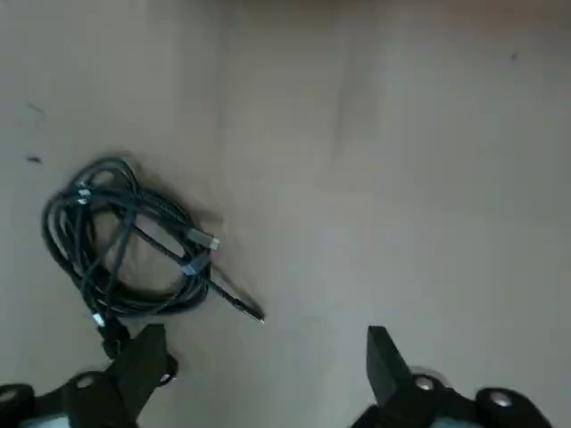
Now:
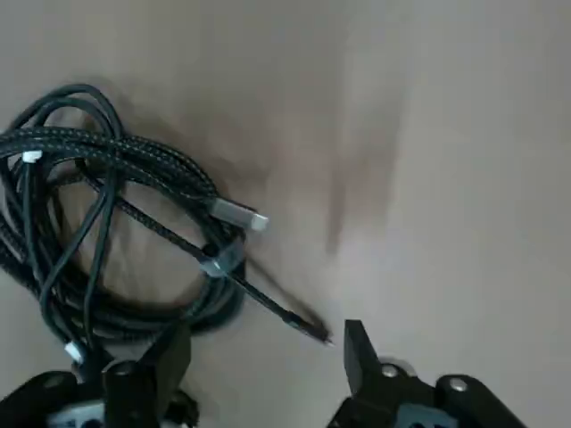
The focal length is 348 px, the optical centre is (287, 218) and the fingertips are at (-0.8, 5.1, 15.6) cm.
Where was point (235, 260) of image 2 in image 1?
[201, 266]
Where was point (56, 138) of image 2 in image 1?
[98, 191]
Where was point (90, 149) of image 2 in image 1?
[118, 197]
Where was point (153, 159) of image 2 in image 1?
[155, 204]
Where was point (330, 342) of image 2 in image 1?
[263, 320]
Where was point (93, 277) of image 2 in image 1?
[112, 273]
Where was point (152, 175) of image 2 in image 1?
[153, 213]
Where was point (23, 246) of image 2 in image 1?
[72, 252]
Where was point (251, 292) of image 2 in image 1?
[212, 285]
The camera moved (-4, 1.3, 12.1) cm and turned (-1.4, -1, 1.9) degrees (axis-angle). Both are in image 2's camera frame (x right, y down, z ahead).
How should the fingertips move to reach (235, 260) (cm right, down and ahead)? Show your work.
Match in image 1: (201, 266)
Lens distortion: small
Without the rotation = (201, 266) rotated by (1.4, 1, -1.9) degrees = (209, 260)
Disparity in x = 209 - 235 = -26 px
Pixels from centre = 209 - 287 = -78 px
Depth = (focal length · move right - pixels from centre · move ahead) / disparity = (348 · (-4) - (-78) · 12.1) / (-26) = (-1392 - (-943.8)) / (-26) = -448.2 / (-26) = 17.2 cm
Right of the camera = (x - centre x) · depth / focal length = (235 - 287) · 17.2 / 348 = -2.6 cm
Down from the camera = (y - centre y) · depth / focal length = (260 - 218) · 17.2 / 348 = 2.1 cm
Offset = (right, down, depth) - fingertips = (-2.6, 2.1, 17.2) - (-0.8, 5.1, 15.6) = (-1.8, -3.0, 1.6) cm
Between the fingers? no
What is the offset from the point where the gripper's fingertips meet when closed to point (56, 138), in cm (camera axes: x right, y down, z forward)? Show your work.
Match in image 1: (98, 191)
Lens distortion: small
Without the rotation = (98, 191) rotated by (1.4, 1, -1.9) degrees = (105, 189)
Disparity in y = 189 - 138 = 51 px
Pixels from centre = 189 - 218 = -29 px
Depth = (focal length · move down - pixels from centre · move ahead) / disparity = (348 · 1.3 - (-29) · 12.1) / 51 = (452.4 - (-350.9)) / 51 = 803.3 / 51 = 15.8 cm
Right of the camera = (x - centre x) · depth / focal length = (56 - 287) · 15.8 / 348 = -10.5 cm
Down from the camera = (y - centre y) · depth / focal length = (138 - 218) · 15.8 / 348 = -3.6 cm
Offset = (right, down, depth) - fingertips = (-10.5, -3.6, 15.8) - (-0.8, 5.1, 15.6) = (-9.7, -8.7, 0.2) cm
Between the fingers? no
